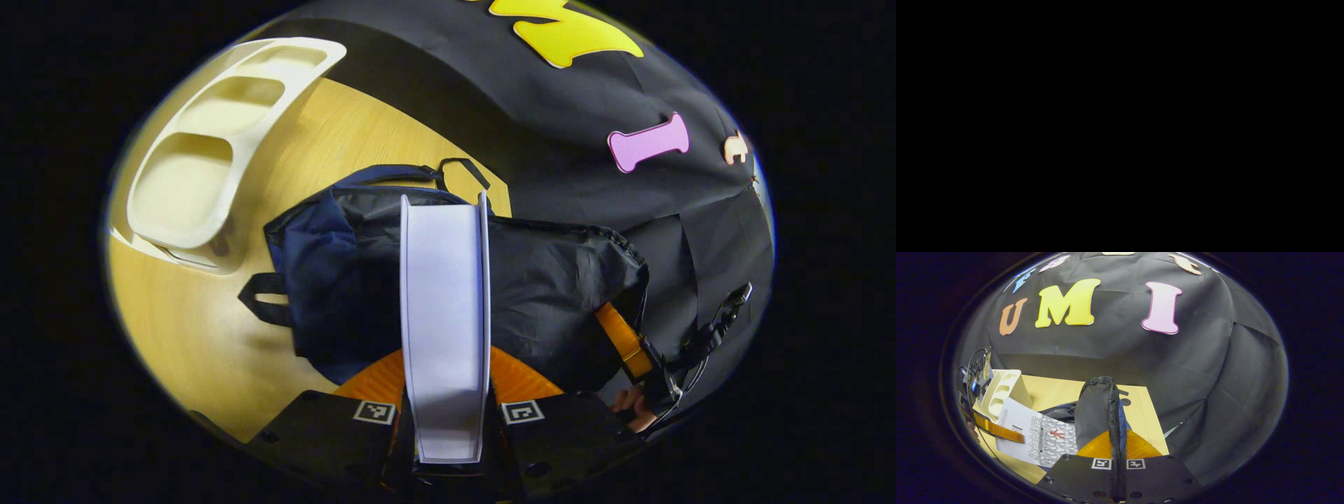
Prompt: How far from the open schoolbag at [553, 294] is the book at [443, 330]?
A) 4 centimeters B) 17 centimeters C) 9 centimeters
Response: B

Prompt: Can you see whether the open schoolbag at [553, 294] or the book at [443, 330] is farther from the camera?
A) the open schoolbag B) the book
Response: A

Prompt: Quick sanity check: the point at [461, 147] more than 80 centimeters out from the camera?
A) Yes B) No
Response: B

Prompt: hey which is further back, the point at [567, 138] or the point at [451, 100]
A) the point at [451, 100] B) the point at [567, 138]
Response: B

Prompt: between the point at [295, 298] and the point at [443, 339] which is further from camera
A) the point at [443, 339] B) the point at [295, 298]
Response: B

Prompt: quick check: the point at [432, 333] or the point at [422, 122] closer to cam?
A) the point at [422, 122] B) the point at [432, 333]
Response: B

